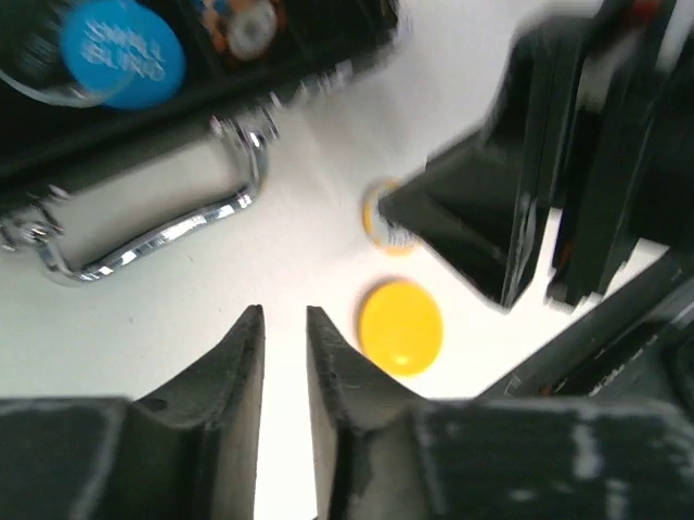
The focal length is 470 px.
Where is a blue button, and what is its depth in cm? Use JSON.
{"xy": [123, 53], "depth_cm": 19.9}
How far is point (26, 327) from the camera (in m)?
0.19
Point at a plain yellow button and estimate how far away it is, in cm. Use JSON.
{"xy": [400, 324], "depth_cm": 24.4}
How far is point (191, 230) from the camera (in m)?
0.21
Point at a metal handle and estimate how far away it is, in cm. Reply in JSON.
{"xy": [247, 132], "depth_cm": 19.6}
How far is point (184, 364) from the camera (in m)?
0.21
